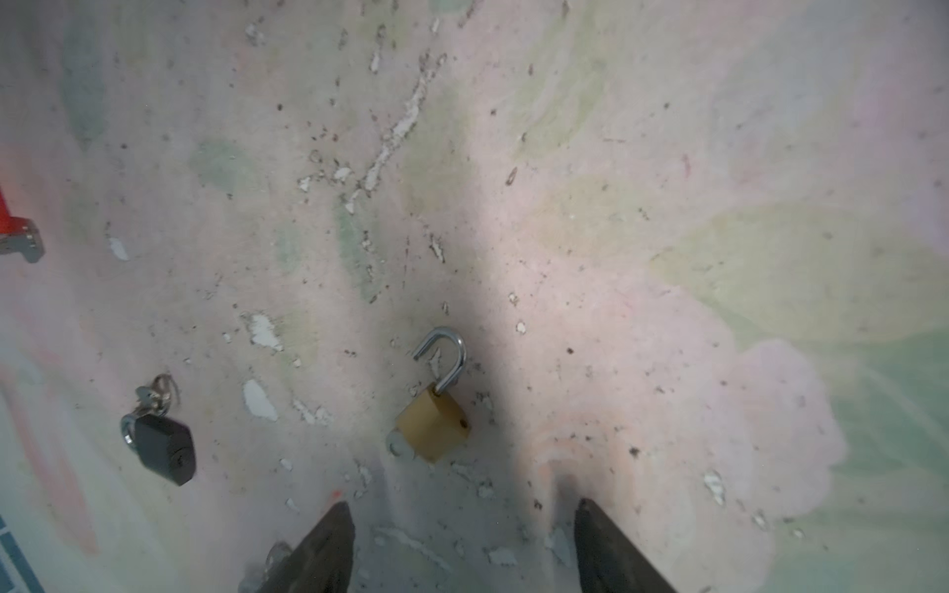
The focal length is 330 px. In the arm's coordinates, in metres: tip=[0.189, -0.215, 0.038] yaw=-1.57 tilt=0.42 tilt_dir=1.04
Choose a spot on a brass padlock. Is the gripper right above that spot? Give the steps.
Brass padlock: at (433, 425)
Where the gripper would land: (488, 452)
Error right in the picture: about -0.017 m
Error up in the picture: about 0.013 m
Picture right, in the arm's axes = (cos(yaw), sin(yaw)) = (cos(-1.57), sin(-1.57)) = (0.001, -1.000)
Picture up, in the arm's axes = (-sin(yaw), cos(yaw)) = (1.000, 0.001)
Move = error right * picture right + error up * picture up = -0.017 * (0.001, -1.000) + 0.013 * (1.000, 0.001) = (0.013, 0.017) m
Target = tip + move = (0.189, -0.215) + (0.013, 0.017) = (0.202, -0.198) m
Length of the move = sqrt(0.013^2 + 0.017^2) = 0.021 m
Lined up (within 0.02 m)? 0.021 >= 0.02, so no
